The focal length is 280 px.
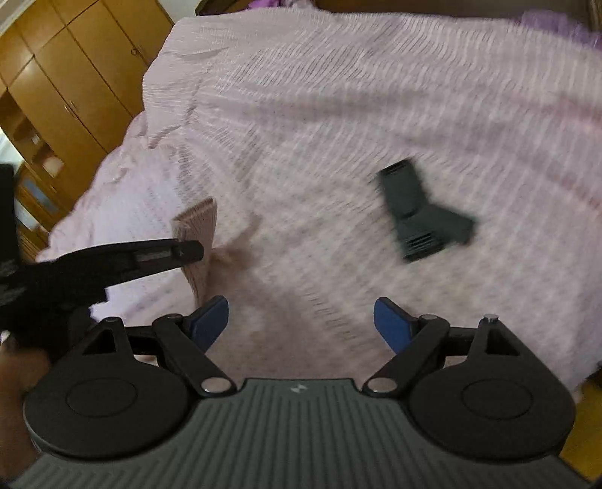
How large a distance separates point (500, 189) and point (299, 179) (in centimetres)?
18.5

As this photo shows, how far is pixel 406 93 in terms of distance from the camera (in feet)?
0.745

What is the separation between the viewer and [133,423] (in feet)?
0.129

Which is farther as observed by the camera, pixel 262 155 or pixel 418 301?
pixel 262 155

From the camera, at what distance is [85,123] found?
1780 millimetres

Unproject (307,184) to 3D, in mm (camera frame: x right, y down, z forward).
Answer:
(4, -59, 264)

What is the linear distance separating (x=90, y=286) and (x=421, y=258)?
0.205 meters

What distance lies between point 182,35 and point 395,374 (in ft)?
3.408

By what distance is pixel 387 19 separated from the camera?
0.268 metres

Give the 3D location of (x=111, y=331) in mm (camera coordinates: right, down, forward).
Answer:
(-63, 28, 72)

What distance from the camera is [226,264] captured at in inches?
10.41

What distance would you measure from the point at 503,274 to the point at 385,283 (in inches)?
3.24

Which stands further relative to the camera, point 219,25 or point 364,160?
point 219,25

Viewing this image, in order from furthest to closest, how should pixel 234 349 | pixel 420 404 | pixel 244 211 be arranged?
pixel 244 211 > pixel 234 349 > pixel 420 404

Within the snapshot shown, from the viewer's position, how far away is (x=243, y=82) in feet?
1.086

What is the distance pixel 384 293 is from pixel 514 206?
0.116 metres

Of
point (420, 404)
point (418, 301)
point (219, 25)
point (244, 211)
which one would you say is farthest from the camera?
point (219, 25)

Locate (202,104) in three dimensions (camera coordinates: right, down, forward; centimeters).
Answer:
(-16.7, -23.3, 39.6)

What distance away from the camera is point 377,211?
21.7cm

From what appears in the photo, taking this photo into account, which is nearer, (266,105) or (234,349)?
(234,349)

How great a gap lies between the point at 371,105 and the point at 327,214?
122mm

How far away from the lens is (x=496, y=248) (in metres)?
0.152

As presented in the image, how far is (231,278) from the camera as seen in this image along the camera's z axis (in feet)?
0.826
